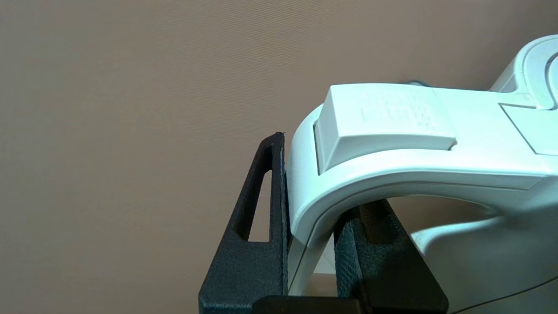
Q1. Quick one: depth of the surface at (5, 133) in centimetres? Number only.
A1. 27.8

Q2. Is the surface at (52, 156) set back farther from the camera than the surface at (69, 2)? Yes or no?
A2. Yes

Q3. Check whether the distance from the camera to the surface at (44, 306) exceeds 70 centimetres. Yes or no?
A3. No

Q4. Of the surface at (89, 60) and the surface at (355, 55), which sits deeper in the scene?
A4. surface at (355, 55)

Q5. Tell me the distance between the camera and the surface at (290, 58). Give it in centimetres. Number only.
A5. 34.6

Q6. So how far is the surface at (52, 156) from the surface at (44, 306) in centimetres? Number only.
A6. 20.0

Q7. Using depth, how far is the surface at (290, 58) from the surface at (5, 133) in centimetres? Number only.
A7. 27.4

Q8. Could you work out the distance between the surface at (69, 2) and the surface at (89, 60) in centimetres? Number only.
A8. 4.5

